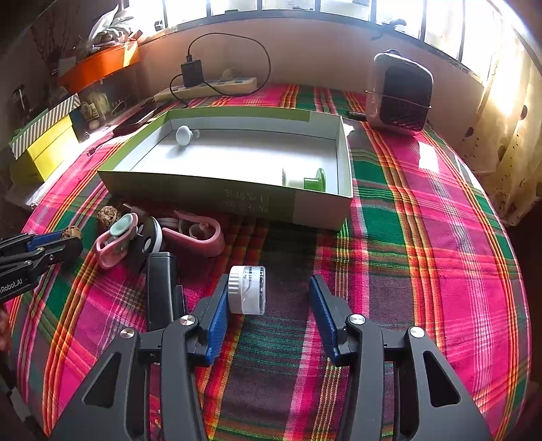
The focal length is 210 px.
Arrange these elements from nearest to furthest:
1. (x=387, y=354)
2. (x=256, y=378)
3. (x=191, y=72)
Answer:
(x=387, y=354) < (x=256, y=378) < (x=191, y=72)

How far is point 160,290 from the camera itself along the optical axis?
9.7 centimetres

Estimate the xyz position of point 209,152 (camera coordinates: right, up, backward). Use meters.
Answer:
(-0.069, 0.085, -0.221)

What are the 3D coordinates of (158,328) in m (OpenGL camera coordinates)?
(-0.055, -0.050, -0.083)

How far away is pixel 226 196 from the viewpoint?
0.479 ft

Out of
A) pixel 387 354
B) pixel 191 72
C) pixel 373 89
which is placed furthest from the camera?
pixel 191 72

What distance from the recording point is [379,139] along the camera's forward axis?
25.5 centimetres

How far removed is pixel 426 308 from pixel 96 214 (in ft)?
1.035

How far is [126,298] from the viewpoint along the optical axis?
11.7cm

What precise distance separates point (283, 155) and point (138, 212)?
15.3 cm

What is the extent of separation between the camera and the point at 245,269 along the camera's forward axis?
0.109 metres

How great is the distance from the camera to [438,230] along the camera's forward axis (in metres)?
0.151

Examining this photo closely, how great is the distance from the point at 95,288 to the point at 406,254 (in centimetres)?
25.1

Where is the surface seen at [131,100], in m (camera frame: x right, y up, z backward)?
(-0.422, 0.389, -0.446)

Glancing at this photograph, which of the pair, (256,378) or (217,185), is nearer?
(256,378)

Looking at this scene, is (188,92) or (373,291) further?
(188,92)

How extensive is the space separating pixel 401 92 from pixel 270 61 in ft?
1.154

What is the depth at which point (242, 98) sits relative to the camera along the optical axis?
36.0 centimetres

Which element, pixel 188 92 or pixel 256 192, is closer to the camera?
pixel 256 192

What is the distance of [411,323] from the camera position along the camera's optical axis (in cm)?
10.4

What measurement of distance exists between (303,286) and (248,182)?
2.94 inches

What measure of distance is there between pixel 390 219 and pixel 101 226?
0.799 feet

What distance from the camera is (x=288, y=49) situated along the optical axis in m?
0.374
